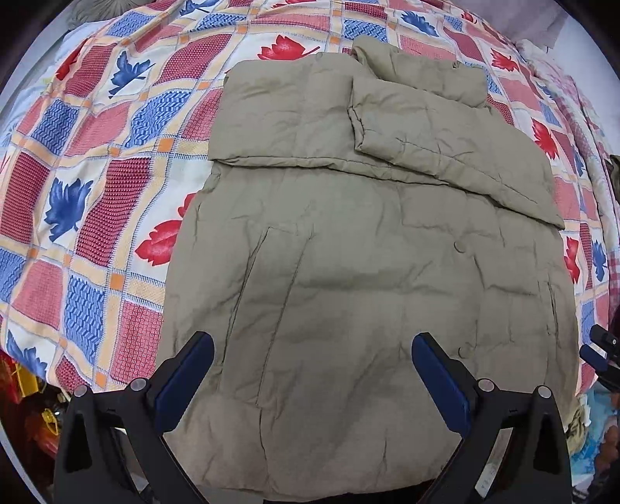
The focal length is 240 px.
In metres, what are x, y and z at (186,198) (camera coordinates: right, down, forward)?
(-0.134, -0.070, 0.224)

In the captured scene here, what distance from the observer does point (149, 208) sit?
0.214 meters

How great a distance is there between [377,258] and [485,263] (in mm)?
133

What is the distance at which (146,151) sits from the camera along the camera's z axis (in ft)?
0.700

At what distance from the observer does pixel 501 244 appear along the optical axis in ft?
0.717

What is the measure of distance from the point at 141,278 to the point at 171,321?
0.075 m

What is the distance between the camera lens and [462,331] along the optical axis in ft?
0.607

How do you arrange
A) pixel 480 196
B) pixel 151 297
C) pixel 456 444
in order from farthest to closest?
pixel 480 196
pixel 151 297
pixel 456 444

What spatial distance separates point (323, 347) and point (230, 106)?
260 millimetres

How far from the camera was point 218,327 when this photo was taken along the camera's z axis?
18.1 cm

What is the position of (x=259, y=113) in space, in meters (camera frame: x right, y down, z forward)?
(-0.056, -0.159, 0.212)

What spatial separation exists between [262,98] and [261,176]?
103mm

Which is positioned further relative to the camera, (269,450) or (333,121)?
(333,121)

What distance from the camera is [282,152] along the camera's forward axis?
0.670 feet

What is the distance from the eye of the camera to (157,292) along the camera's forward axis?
0.674 feet

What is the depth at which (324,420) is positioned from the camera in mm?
160

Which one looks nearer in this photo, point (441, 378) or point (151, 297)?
point (441, 378)

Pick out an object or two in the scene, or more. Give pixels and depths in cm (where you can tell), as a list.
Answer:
- patterned bedspread (97, 174)
- olive quilted puffer jacket (348, 271): 19.2 cm
